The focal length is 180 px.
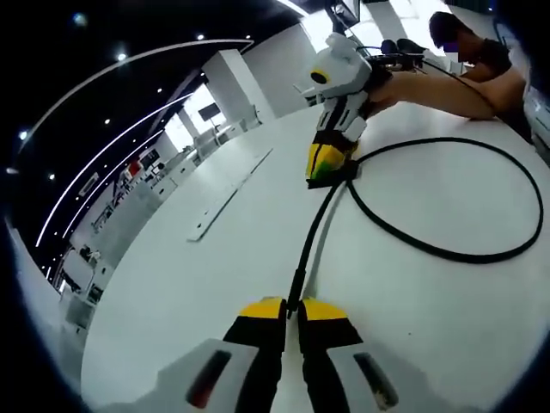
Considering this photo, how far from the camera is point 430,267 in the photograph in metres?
0.093

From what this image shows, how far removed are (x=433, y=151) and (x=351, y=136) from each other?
114 mm

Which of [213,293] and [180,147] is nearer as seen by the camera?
[213,293]

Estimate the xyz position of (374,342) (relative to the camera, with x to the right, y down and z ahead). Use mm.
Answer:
(51, 78, 79)

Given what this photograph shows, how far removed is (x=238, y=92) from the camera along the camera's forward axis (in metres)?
3.334

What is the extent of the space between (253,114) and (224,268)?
3.492 meters

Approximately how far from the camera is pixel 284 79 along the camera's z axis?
404.8 centimetres

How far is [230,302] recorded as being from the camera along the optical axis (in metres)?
0.150

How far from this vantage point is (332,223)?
169 millimetres

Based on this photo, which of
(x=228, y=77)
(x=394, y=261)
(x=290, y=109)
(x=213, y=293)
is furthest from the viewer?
(x=290, y=109)

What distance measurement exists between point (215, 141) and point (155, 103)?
144.15 inches

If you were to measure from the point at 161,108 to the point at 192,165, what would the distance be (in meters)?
4.045

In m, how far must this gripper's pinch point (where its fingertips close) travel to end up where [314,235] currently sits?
0.058

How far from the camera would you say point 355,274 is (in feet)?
0.397

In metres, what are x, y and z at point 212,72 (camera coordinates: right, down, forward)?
(-1.804, -3.248, 3.032)

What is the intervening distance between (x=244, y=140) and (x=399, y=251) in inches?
29.69

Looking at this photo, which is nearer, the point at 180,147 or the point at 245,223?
the point at 245,223

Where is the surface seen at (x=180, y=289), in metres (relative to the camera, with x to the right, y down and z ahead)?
(-0.145, 0.104, 0.193)

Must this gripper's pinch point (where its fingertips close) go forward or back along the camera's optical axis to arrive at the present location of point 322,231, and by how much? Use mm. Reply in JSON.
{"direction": "forward", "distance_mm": 43}

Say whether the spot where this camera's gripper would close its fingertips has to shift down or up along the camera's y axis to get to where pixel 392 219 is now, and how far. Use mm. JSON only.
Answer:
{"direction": "up", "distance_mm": 43}

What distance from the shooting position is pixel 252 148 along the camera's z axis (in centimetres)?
54.1

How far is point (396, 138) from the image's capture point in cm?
22.7

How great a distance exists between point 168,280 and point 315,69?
365 mm

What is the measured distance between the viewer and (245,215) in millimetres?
252

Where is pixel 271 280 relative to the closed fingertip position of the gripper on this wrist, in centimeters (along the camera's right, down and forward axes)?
(-1.3, 1.0, 2.7)

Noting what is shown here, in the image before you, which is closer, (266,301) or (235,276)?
(266,301)

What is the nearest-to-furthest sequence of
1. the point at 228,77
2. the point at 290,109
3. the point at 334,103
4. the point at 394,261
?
1. the point at 394,261
2. the point at 334,103
3. the point at 228,77
4. the point at 290,109
